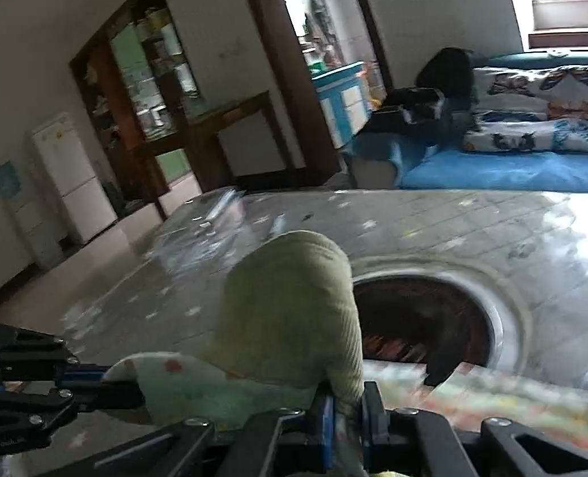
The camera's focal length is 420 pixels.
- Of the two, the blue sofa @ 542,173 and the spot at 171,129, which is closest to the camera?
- the blue sofa @ 542,173
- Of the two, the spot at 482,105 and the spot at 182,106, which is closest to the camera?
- the spot at 482,105
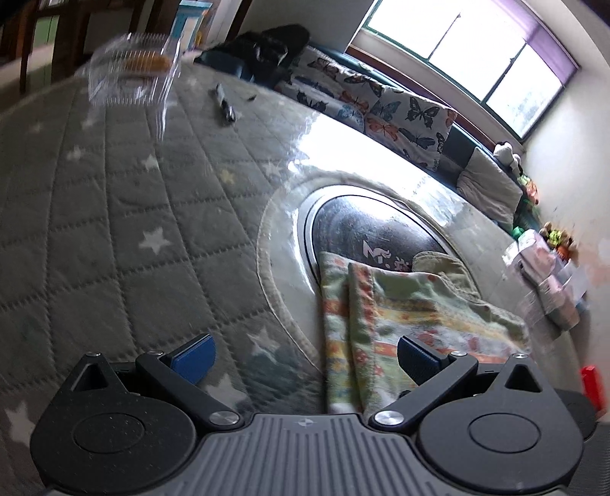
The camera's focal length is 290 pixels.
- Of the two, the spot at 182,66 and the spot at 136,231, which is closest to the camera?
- the spot at 136,231
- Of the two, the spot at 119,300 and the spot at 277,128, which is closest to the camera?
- the spot at 119,300
